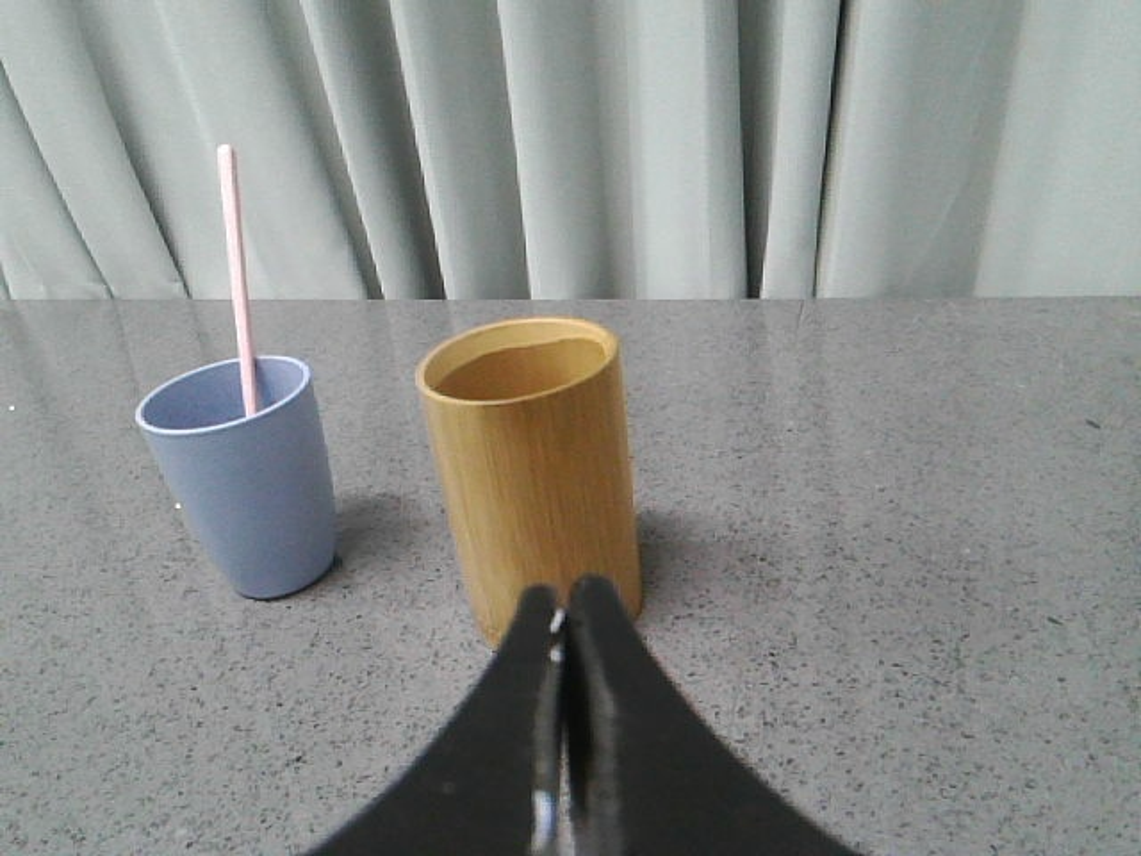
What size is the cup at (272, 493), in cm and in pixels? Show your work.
Real span ≈ 12.0 cm
Endpoints: (208, 365), (315, 579)
Apparent span = √((315 - 208)² + (579 - 365)²) = 239 px
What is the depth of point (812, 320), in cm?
65.8
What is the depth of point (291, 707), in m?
0.37
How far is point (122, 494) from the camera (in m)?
0.55
